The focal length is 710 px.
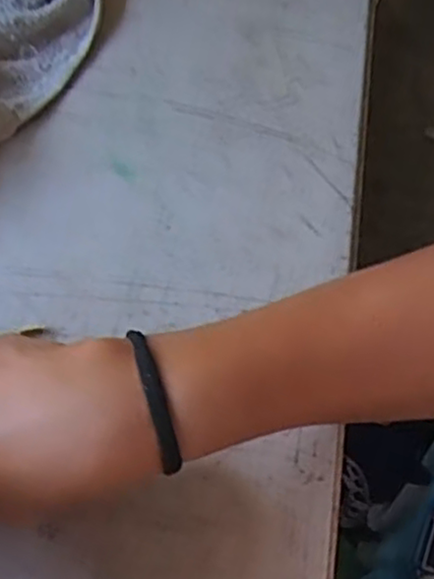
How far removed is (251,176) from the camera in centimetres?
38.4

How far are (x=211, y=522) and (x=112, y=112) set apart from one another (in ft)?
0.742

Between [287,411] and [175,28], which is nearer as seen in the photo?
[287,411]

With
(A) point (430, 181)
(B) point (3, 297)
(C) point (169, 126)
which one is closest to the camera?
(B) point (3, 297)

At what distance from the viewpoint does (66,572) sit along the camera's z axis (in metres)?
0.295

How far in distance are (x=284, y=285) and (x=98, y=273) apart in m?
0.093

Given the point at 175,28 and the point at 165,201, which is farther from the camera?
the point at 175,28

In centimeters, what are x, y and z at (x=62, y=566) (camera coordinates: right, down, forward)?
(-6.9, 12.2, 29.7)

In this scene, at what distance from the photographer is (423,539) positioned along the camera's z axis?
424 mm

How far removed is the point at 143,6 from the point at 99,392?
27.7 cm

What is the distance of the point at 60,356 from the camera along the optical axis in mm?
250

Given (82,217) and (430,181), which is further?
(430,181)

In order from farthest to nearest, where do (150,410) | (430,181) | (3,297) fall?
(430,181) → (3,297) → (150,410)

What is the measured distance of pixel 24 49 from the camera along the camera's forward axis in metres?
0.417

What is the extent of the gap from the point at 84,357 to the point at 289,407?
0.074 metres

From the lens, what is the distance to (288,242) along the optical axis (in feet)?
1.204

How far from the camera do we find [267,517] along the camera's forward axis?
30.5cm

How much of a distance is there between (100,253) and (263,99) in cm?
12.4

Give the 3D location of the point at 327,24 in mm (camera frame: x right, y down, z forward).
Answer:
(61, -144, 429)

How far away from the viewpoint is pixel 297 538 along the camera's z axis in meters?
0.302

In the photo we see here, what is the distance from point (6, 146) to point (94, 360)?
0.645 ft

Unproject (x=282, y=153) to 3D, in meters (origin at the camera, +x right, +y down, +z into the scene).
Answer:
(0.034, -0.069, 0.390)

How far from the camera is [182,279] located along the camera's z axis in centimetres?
35.9
